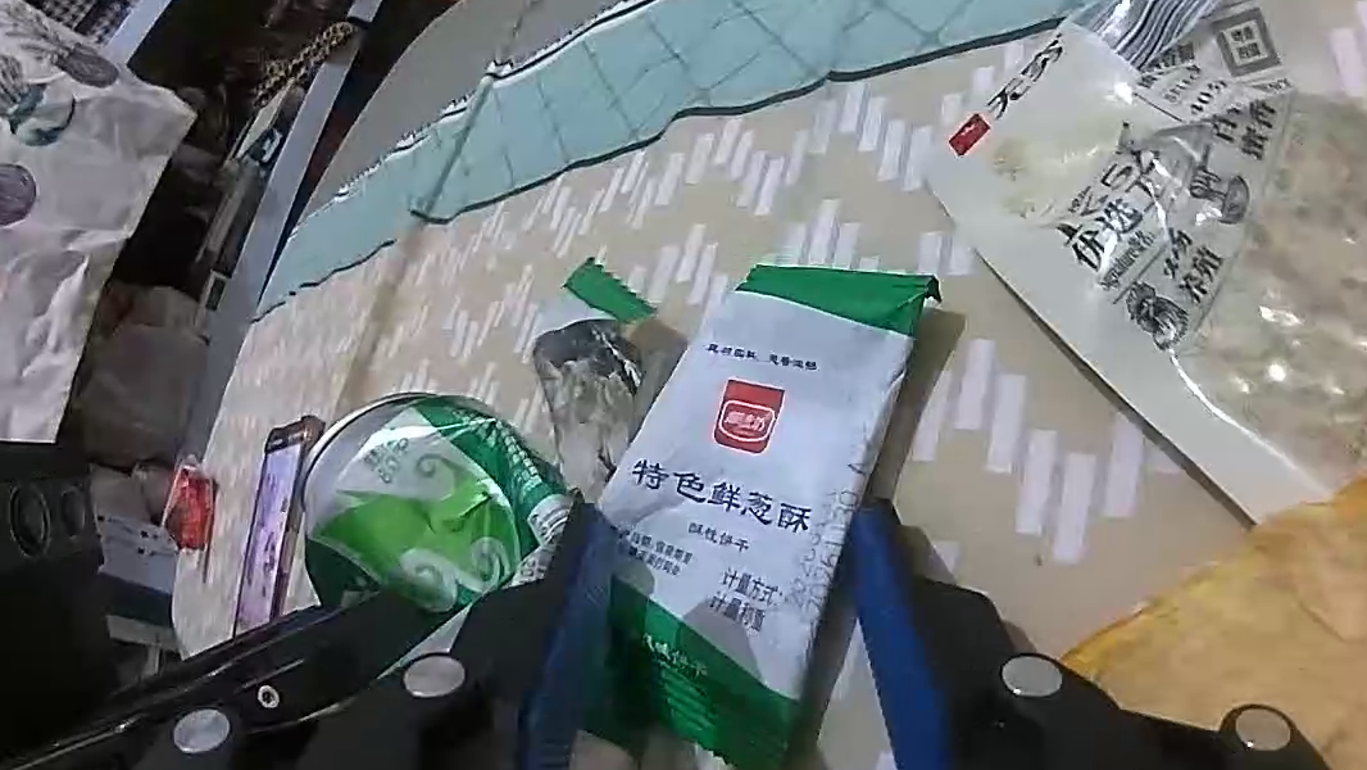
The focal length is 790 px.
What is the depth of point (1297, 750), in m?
0.057
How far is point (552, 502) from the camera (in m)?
0.142
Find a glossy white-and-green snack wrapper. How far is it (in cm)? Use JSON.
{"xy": [768, 496], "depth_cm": 12.6}
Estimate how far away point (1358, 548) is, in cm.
6.3
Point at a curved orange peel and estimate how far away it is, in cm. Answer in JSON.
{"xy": [1333, 637], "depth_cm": 6.3}
